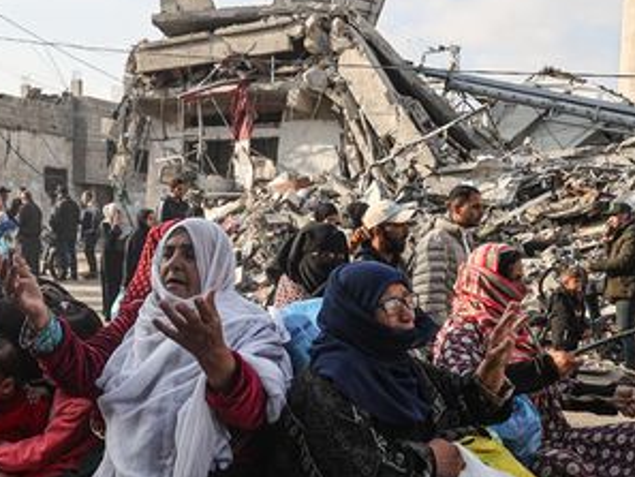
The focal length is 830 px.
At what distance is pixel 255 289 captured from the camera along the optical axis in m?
13.8

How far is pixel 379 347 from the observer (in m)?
2.35

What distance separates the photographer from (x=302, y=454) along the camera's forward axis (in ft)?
7.01

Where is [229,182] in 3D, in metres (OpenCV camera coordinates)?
(-2.39, -1.50, 22.37)

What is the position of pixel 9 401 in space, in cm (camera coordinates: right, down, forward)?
(-105, 56, 270)

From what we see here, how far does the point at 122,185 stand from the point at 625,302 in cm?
1720

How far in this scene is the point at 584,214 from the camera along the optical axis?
526 inches

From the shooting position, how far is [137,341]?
8.08ft

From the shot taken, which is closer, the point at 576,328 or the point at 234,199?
the point at 576,328

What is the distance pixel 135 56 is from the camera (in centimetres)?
2330

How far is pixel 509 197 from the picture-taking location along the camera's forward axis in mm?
14566

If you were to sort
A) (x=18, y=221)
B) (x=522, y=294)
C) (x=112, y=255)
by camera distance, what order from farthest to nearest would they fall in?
(x=18, y=221), (x=112, y=255), (x=522, y=294)

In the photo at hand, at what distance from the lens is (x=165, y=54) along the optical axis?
2287 centimetres

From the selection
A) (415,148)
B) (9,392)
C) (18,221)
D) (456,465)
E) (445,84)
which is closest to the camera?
(456,465)

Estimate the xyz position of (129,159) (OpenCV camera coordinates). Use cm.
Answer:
(-554, -234, 2405)

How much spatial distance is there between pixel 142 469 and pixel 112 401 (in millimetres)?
234

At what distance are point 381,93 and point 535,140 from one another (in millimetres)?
3873

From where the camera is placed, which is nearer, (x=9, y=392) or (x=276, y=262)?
(x=9, y=392)

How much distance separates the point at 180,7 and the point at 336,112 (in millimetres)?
6704

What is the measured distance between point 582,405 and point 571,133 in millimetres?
18156

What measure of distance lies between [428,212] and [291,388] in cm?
1289

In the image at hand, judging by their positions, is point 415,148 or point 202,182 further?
point 202,182

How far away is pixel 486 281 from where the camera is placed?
3.28 meters
